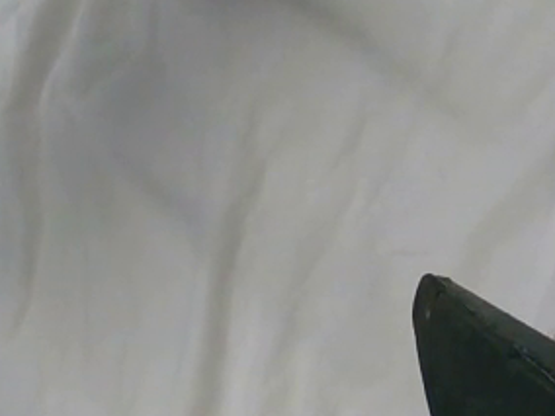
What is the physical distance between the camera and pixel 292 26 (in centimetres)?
37.0

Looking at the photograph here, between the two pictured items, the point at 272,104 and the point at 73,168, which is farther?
the point at 73,168

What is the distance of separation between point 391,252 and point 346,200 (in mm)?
32

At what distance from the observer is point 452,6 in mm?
330

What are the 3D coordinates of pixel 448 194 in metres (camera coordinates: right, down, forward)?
(0.070, -0.006, 0.323)

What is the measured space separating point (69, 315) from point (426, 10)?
0.252 m

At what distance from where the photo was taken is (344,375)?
341mm

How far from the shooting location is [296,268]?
0.357m

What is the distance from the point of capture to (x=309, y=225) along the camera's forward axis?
1.167ft

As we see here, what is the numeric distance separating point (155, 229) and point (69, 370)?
98 mm

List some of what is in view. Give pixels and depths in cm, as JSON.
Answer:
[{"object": "T-shirt", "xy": [323, 86], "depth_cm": 35.8}]

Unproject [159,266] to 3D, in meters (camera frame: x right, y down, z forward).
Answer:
(-0.062, 0.031, 0.398)

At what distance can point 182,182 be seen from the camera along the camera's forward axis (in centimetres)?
39.5

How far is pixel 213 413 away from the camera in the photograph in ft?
1.215

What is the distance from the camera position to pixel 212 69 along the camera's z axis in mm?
391

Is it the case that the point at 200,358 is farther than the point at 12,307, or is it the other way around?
the point at 12,307

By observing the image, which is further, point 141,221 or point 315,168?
point 141,221

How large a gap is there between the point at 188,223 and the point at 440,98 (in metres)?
0.140
